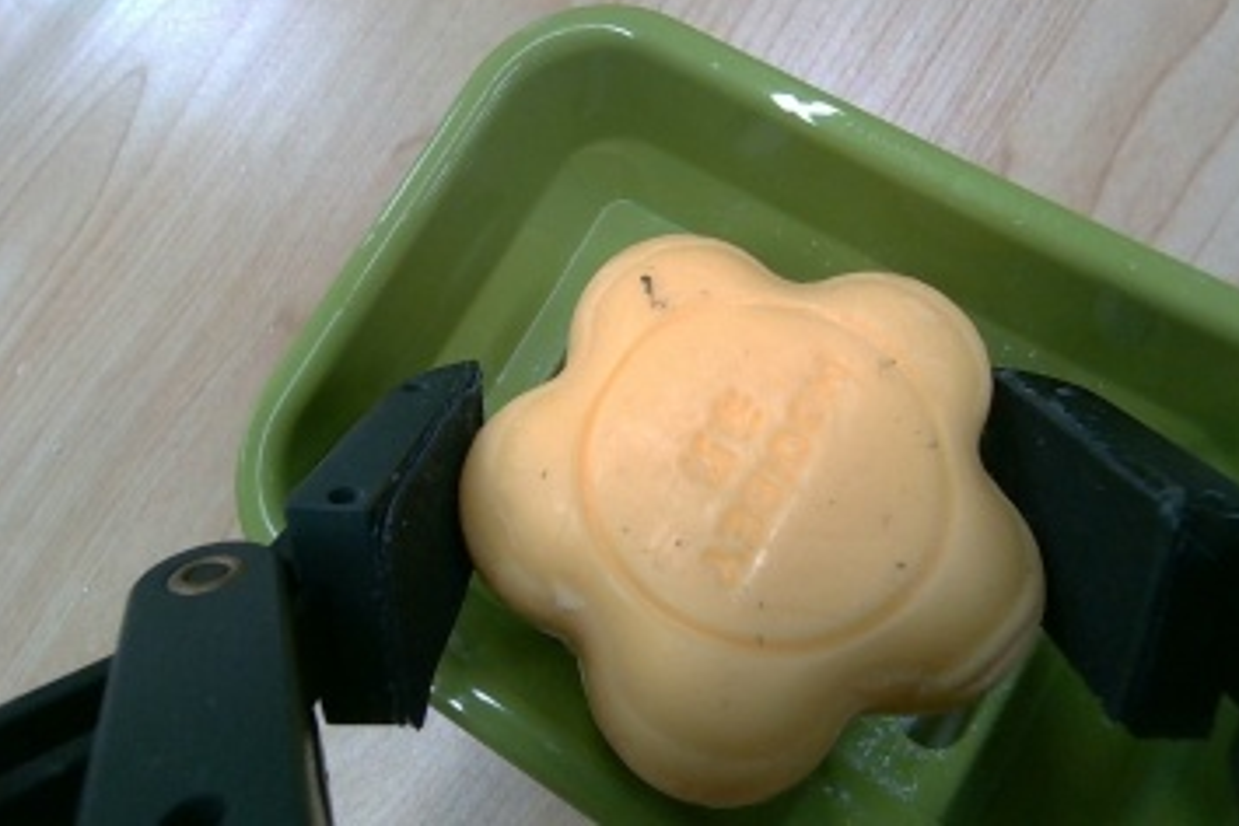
the green dish distance from lens: 11.9 cm
the soap measured width: 5.1 cm
true distance the soap at (743, 523) to the green dish at (512, 204): 7.4 cm
